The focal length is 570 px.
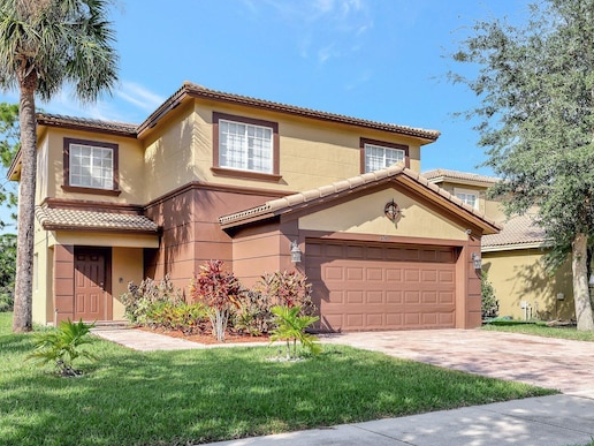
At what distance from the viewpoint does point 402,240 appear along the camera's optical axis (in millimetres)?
15280

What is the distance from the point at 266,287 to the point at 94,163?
814 centimetres

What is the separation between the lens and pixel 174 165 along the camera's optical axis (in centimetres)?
1627

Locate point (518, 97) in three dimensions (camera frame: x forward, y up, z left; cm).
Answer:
(1596, 350, -617)

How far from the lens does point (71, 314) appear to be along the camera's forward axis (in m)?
15.7

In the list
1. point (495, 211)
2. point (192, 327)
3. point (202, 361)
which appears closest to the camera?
point (202, 361)

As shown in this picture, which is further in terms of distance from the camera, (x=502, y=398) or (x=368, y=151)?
(x=368, y=151)

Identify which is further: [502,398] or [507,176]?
[507,176]

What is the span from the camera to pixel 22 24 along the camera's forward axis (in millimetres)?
12591

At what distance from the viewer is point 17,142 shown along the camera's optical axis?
30425 millimetres

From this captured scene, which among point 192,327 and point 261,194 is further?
point 261,194

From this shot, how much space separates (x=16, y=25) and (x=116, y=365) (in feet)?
27.9

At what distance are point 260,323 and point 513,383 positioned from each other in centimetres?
647

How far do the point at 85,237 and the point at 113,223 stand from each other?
2.96 feet

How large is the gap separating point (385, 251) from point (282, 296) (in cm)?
379

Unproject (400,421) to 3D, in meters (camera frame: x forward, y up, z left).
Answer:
(5.83, -2.02, -1.05)

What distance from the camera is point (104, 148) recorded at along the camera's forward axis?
17857 mm

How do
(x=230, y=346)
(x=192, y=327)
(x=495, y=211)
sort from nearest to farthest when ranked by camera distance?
(x=230, y=346)
(x=192, y=327)
(x=495, y=211)

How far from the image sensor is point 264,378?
759 centimetres

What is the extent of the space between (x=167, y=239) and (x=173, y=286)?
155 cm

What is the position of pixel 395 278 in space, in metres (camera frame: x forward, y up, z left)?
(15.30, -1.48, -2.63)

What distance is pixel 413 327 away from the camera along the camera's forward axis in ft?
50.9

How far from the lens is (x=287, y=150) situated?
54.6 feet
